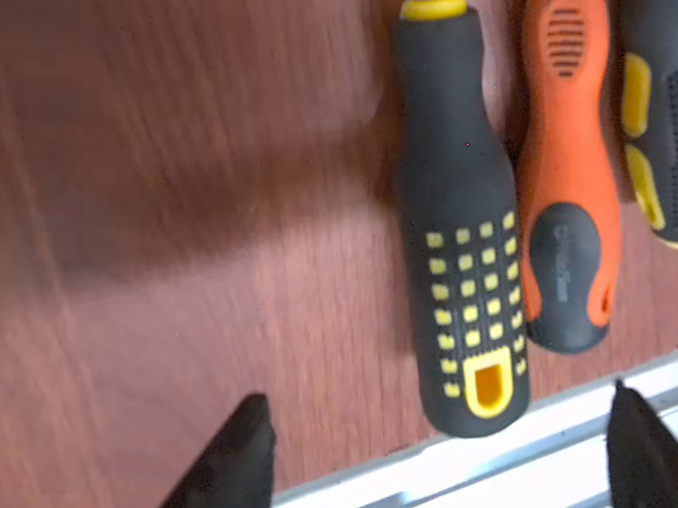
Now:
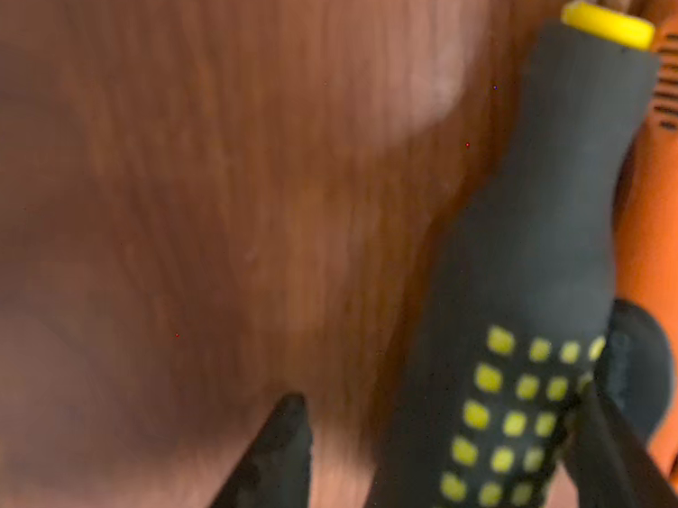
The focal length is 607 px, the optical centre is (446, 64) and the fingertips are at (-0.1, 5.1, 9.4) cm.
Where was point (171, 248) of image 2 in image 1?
[195, 208]
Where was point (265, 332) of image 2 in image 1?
[270, 261]
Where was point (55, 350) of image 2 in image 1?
[119, 294]
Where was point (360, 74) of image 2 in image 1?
[316, 65]
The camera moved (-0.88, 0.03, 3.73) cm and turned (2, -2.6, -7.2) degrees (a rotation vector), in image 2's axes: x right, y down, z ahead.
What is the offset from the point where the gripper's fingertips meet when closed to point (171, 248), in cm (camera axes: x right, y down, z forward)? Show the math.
Match in image 1: (195, 208)
Lens distortion: small
Without the rotation = (195, 208) rotated by (-2, 2.6, 7.2) degrees = (208, 197)
Parallax in y = 197 - 248 = -51 px
Pixels from centre = 197 - 64 = 133 px
Depth = (focal length * move down - pixels from centre * move ahead) / parallax = (607 * 0.03 - 133 * 3.73) / (-51) = (18.21 - 496.09) / (-51) = -477.88 / (-51) = 9.4 cm
Right of the camera ~ -4.2 cm
Down from the camera ~ 2.6 cm
From the fingertips = (right, down, depth) - fingertips = (-4.2, 2.6, 9.4) - (-0.1, 5.1, 9.4) = (-4.1, -2.5, 0.0) cm
If I closed now, would that point be between the fingertips? no
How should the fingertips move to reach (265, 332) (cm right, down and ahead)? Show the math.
Match in image 1: (270, 261)
Lens distortion: small
Without the rotation = (270, 261) rotated by (-2, 2.6, 7.2) degrees = (273, 260)
Parallax in y = 260 - 332 = -72 px
Pixels from centre = 260 - 64 = 196 px
Depth = (focal length * move down - pixels from centre * move ahead) / parallax = (607 * 0.03 - 196 * 3.73) / (-72) = (18.21 - 731.08) / (-72) = -712.87 / (-72) = 9.9 cm
Right of the camera ~ -3.0 cm
Down from the camera ~ 4.1 cm
From the fingertips = (right, down, depth) - fingertips = (-3.0, 4.1, 9.9) - (-0.1, 5.1, 9.4) = (-2.9, -1.0, 0.5) cm
If I closed now, would that point be between the fingertips? maybe
